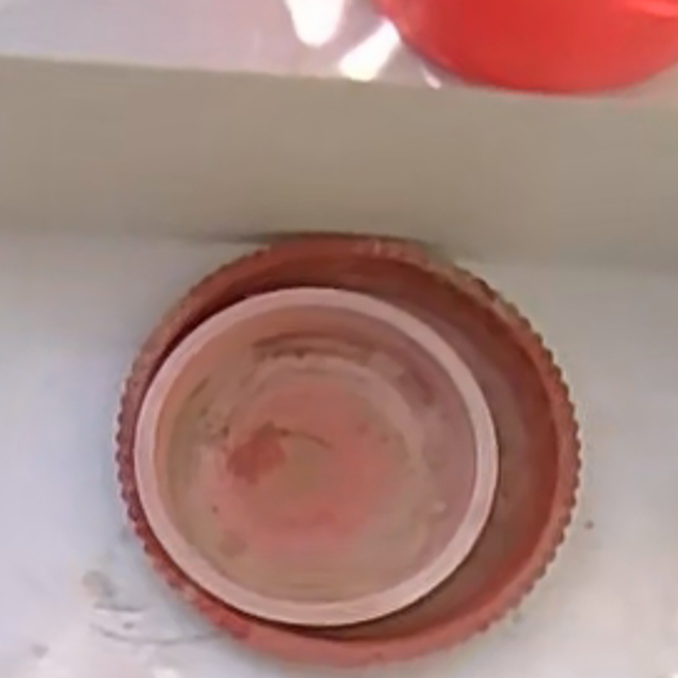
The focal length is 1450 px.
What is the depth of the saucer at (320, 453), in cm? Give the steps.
Endpoints: (116, 455), (582, 458)
True size ≈ 18.1 cm
Size in pixels = √((582 − 116)² + (458 − 455)²) = 466 px
Distance from the camera = focal length × true size ÷ size in pixels = 1450 × 18.1 ÷ 466 = 56.3 cm
